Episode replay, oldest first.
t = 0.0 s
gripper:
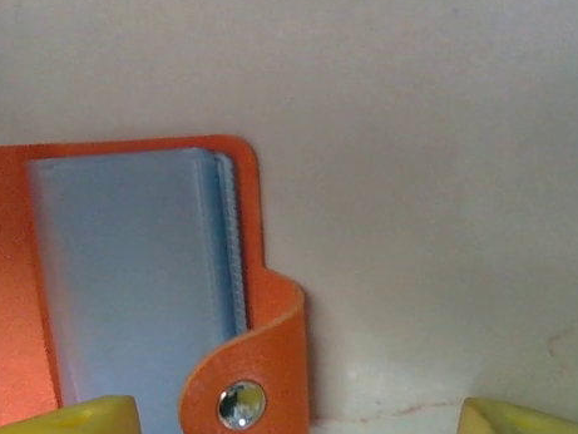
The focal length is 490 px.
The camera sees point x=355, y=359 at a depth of 10 centimetres.
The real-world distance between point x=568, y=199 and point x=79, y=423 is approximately 9 centimetres.
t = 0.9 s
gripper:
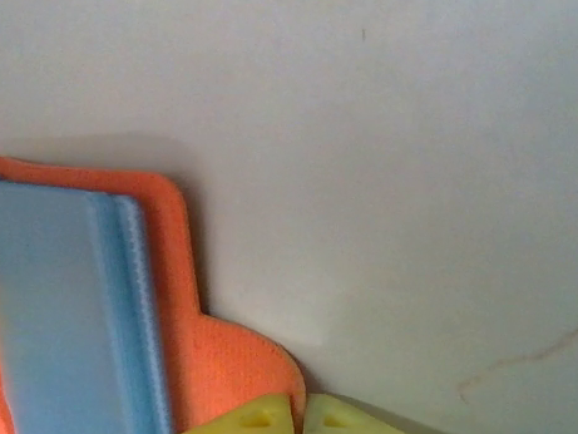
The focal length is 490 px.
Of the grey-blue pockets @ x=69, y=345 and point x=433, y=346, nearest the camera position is point x=433, y=346.
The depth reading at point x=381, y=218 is 8 centimetres.
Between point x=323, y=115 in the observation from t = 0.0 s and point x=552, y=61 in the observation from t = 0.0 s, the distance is 4 centimetres.
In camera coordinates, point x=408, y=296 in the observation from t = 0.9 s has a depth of 8 centimetres.
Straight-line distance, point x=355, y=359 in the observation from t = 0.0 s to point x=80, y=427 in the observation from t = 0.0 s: 5 centimetres.
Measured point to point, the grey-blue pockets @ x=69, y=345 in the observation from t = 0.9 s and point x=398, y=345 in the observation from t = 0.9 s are 8 centimetres apart.
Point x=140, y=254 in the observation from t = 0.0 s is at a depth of 12 centimetres.
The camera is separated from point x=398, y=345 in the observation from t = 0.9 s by 8 centimetres.
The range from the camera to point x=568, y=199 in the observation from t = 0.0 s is 8 centimetres.
